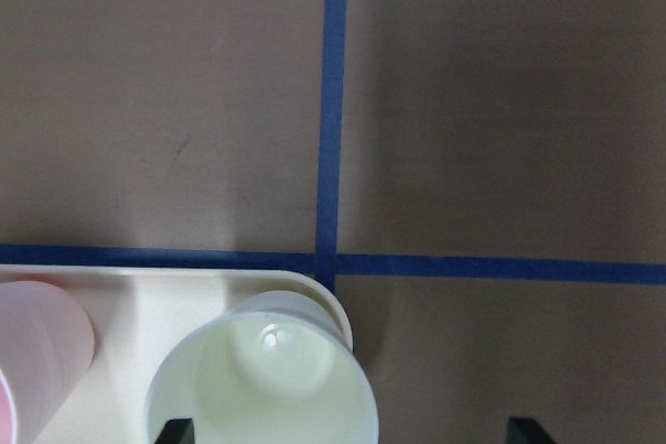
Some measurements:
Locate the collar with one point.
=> No collar in view
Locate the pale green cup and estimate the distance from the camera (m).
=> 265,410, 0.248 m
